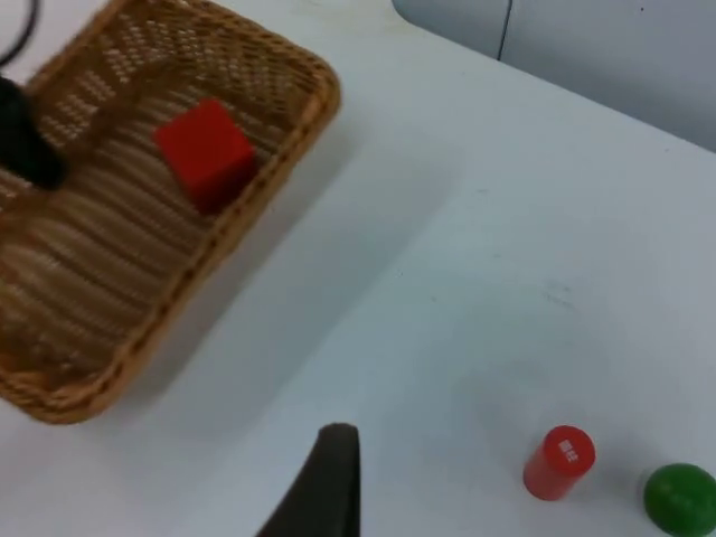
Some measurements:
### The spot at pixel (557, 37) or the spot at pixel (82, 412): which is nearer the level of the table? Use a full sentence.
Of the spot at pixel (557, 37) and the spot at pixel (82, 412), the spot at pixel (557, 37) is lower.

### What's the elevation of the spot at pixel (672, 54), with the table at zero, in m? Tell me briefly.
The spot at pixel (672, 54) is 0.050 metres above the table.

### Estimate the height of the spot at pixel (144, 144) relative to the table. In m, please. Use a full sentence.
Relative to the table, the height of the spot at pixel (144, 144) is 0.015 metres.

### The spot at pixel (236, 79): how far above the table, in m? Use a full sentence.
Measured up from the table, the spot at pixel (236, 79) is at 0.042 metres.

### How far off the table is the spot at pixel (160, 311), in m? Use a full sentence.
Relative to the table, the height of the spot at pixel (160, 311) is 0.086 metres.

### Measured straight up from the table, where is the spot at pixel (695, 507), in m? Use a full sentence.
Relative to the table, the height of the spot at pixel (695, 507) is 0.037 metres.

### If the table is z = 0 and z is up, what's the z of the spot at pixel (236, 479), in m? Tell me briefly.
The spot at pixel (236, 479) is 0.000 metres above the table.

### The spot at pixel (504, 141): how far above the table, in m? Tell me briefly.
The spot at pixel (504, 141) is 0.000 metres above the table.

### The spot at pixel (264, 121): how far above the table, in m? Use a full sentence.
Measured up from the table, the spot at pixel (264, 121) is at 0.021 metres.

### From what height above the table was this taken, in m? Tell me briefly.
The camera is 0.445 metres above the table.

